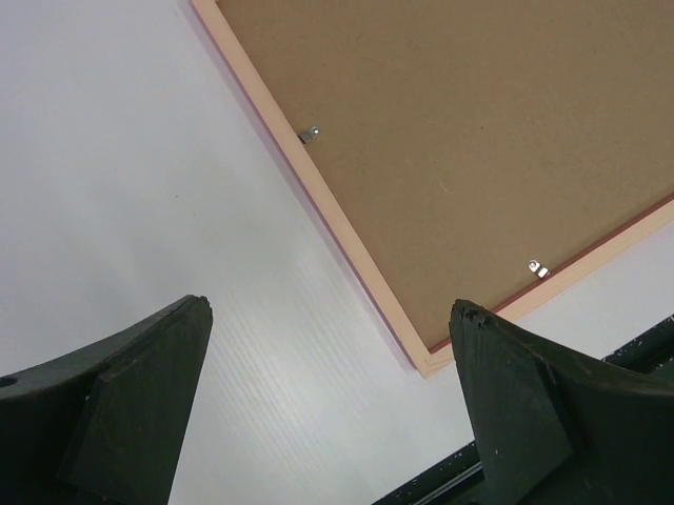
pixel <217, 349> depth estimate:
12 inches
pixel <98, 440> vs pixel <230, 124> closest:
pixel <98, 440>
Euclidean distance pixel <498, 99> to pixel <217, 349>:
11 inches
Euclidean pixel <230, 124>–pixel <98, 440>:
11 inches
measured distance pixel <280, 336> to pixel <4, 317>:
8 inches
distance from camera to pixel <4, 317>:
12 inches
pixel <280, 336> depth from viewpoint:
13 inches
